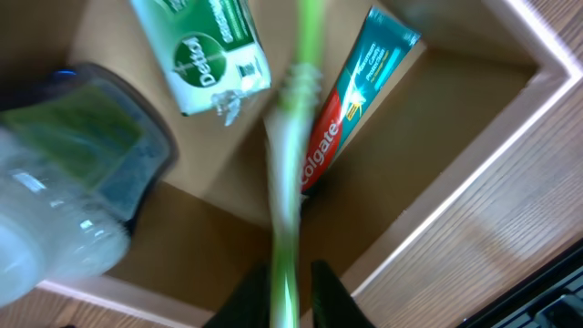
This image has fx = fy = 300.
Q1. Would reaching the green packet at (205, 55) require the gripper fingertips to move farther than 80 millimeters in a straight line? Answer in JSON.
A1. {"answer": true}

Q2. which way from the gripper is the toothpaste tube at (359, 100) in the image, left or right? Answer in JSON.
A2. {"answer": "right"}

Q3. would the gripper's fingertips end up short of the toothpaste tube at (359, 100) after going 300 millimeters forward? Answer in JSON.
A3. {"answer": false}

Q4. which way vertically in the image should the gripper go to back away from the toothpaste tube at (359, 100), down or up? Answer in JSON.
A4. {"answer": "down"}

